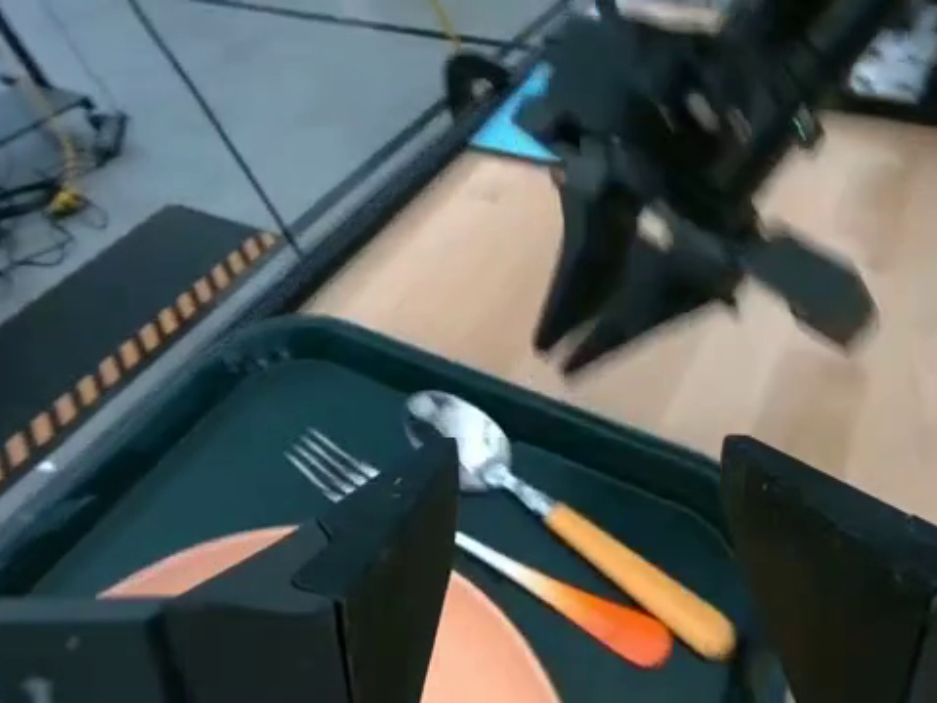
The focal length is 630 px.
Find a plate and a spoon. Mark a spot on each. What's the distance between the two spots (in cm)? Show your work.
Plate: pixel (487, 670), depth ≈ 26.8 cm
Spoon: pixel (444, 416), depth ≈ 36.1 cm
Gap across the image ≈ 10.4 cm
Depth gap = 36.1 - 26.8 = 9.3 cm
Straight-line distance = sqrt(gap across the image^2 + depth gap^2) = sqrt(10.4^2 + 9.3^2) = 14.0 cm
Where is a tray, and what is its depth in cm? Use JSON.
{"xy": [188, 479], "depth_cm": 36.1}
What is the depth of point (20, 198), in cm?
220.7
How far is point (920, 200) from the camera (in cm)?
45.9
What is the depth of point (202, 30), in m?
3.227
